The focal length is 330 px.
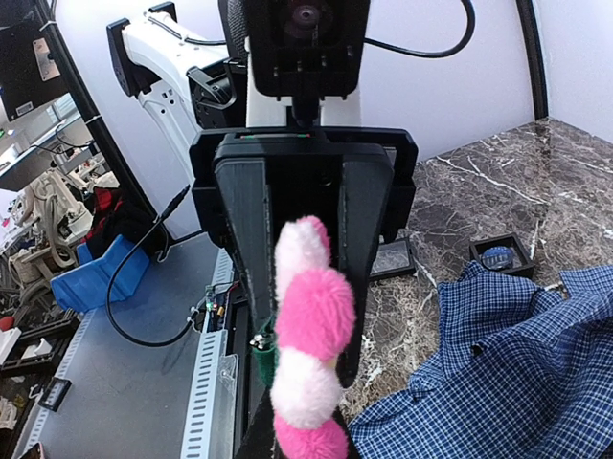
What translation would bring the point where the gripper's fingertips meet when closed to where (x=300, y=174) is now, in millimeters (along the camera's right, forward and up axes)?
(0, 35, 74)

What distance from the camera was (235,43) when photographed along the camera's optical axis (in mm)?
193

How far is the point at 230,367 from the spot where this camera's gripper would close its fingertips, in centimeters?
33.1

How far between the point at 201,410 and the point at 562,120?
937 mm

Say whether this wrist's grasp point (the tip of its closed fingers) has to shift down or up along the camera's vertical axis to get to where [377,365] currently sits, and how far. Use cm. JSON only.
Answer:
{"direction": "down", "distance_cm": 9.3}

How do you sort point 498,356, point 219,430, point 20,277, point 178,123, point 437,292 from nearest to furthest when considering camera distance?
point 498,356 → point 219,430 → point 437,292 → point 178,123 → point 20,277

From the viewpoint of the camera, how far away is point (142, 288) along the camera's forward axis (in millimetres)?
651

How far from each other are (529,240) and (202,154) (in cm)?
43.0

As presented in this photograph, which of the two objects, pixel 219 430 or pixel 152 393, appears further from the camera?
pixel 152 393

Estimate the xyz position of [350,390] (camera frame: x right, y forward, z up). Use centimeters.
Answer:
(5.4, 31.1, -16.7)

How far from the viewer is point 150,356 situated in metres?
0.46

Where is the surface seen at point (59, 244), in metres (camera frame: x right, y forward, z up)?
(-1.817, 2.049, -0.107)

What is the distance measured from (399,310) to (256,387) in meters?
0.20

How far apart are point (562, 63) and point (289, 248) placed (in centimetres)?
83.9

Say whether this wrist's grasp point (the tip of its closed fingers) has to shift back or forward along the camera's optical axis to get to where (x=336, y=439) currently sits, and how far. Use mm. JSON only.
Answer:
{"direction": "back", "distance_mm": 40}

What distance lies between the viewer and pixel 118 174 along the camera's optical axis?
667 mm

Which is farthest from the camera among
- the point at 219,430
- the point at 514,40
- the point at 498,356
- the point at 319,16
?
the point at 514,40

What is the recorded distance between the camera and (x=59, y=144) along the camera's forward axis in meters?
0.70

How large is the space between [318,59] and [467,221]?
0.45 meters

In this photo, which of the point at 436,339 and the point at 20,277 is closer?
the point at 436,339

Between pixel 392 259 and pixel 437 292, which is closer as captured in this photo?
pixel 437 292

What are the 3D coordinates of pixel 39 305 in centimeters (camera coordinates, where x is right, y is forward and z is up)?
(-218.1, 212.7, -63.6)

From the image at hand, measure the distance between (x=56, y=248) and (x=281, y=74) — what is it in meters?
2.65

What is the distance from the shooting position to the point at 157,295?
1.977ft

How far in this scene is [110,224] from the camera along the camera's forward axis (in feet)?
2.21

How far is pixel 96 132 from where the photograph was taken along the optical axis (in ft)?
1.99

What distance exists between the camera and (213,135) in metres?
0.14
